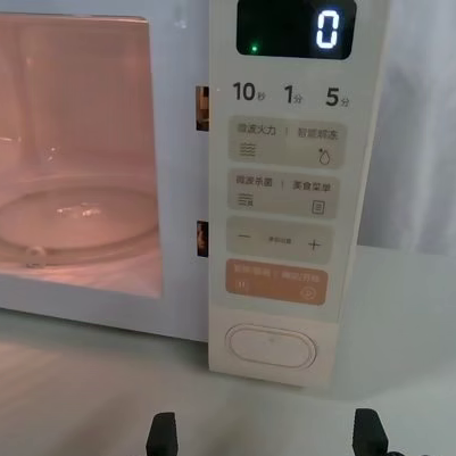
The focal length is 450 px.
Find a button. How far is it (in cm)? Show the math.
Location: (270, 347)
Opposite edges: (227, 339), (316, 353)
Apparent size = √((316 − 227)² + (353 − 339)²) = 90 px
Physical size ≈ 5.7 cm
Distance from the camera = focal length × physical size / apparent size = 450 × 5.7 / 90 = 28.5 cm
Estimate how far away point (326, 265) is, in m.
0.247
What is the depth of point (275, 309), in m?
0.267
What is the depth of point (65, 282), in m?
0.329
